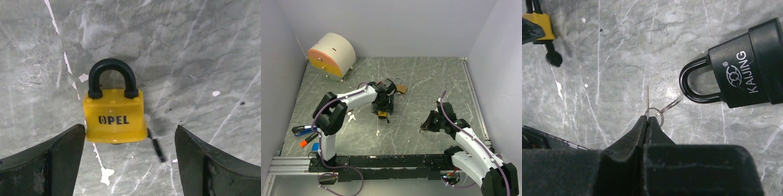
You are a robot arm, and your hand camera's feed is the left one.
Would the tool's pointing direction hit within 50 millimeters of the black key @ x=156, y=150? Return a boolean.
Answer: false
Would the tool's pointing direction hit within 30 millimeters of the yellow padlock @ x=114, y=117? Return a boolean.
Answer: true
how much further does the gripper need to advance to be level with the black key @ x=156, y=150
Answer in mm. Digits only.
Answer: 15
